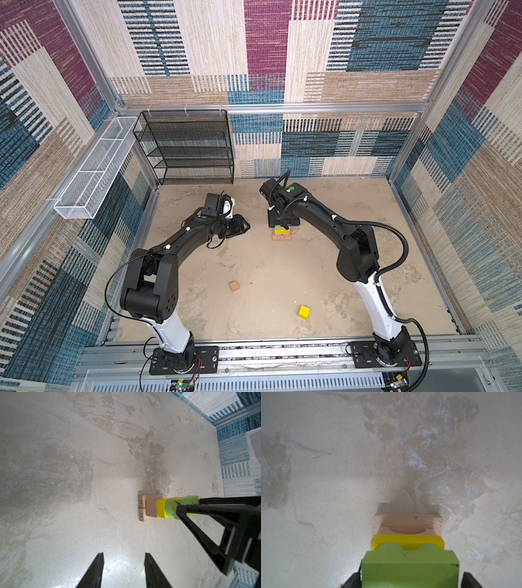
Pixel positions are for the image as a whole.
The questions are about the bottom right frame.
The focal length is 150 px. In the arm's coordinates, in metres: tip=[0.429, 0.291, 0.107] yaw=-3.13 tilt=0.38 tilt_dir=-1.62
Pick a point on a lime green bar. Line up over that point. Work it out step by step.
Lime green bar: pixel (410, 586)
Where the gripper would land: (410, 583)
Gap right in the image ~ 0.000 m
Gap up in the image ~ 0.001 m
Image right, in the arm's axes = (cos(yaw), sin(yaw)) = (cos(-3.13), sin(-3.13)) = (-1.000, -0.012)
Image up, in the arm's axes = (-sin(yaw), cos(yaw)) = (0.012, -1.000)
Move = gap right * image right + gap up * image up = 0.000 * (-1.000, -0.012) + 0.001 * (0.012, -1.000) = (0.000, -0.001) m
Target = tip + move = (0.429, 0.291) + (0.000, -0.001) = (0.429, 0.290) m
Length of the move = sqrt(0.000**2 + (-0.001)**2) = 0.001 m
Already lined up (within 0.02 m)? 0.001 < 0.02, so yes
